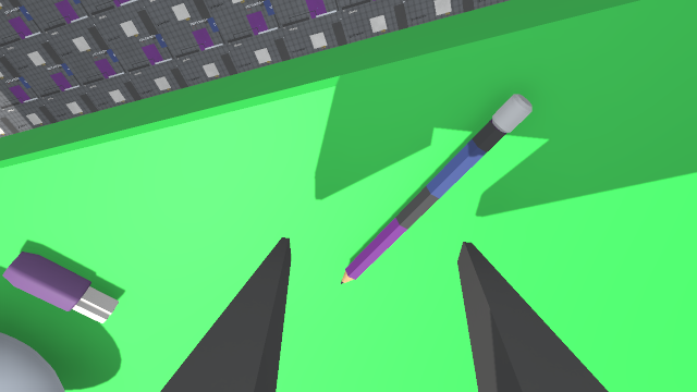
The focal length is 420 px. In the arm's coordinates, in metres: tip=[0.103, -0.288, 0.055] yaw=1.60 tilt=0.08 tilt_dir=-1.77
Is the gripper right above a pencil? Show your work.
Pencil: at (442, 182)
Where the gripper would land: (377, 215)
Offset right in the picture ≈ 0.020 m
Offset up in the picture ≈ 0.022 m
Picture right, in the arm's axes = (cos(yaw), sin(yaw)) = (cos(1.60), sin(1.60)) = (-0.029, 1.000)
Picture up, in the arm's axes = (-sin(yaw), cos(yaw)) = (-1.000, -0.029)
Move = offset right * picture right + offset up * picture up = 0.020 * (-0.029, 1.000) + 0.022 * (-1.000, -0.029) = (-0.023, 0.019) m
Target = tip + move = (0.103, -0.288) + (-0.023, 0.019) = (0.080, -0.269) m
Length of the move = sqrt((-0.023)^2 + 0.019^2) = 0.030 m
Lined up (within 0.02 m)? 0.030 >= 0.02, so no
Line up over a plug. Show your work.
Plug: at (59, 286)
Where the gripper would land: (377, 215)
Offset right in the picture ≈ -0.135 m
Offset up in the picture ≈ -0.047 m
Picture right, in the arm's axes = (cos(yaw), sin(yaw)) = (cos(1.60), sin(1.60)) = (-0.029, 1.000)
Picture up, in the arm's axes = (-sin(yaw), cos(yaw)) = (-1.000, -0.029)
Move = offset right * picture right + offset up * picture up = -0.135 * (-0.029, 1.000) + (-0.047) * (-1.000, -0.029) = (0.051, -0.134) m
Target = tip + move = (0.103, -0.288) + (0.051, -0.134) = (0.154, -0.422) m
Length of the move = sqrt(0.051^2 + (-0.134)^2) = 0.143 m
Lined up to begin with (within 0.02 m)? 0.143 >= 0.02, so no
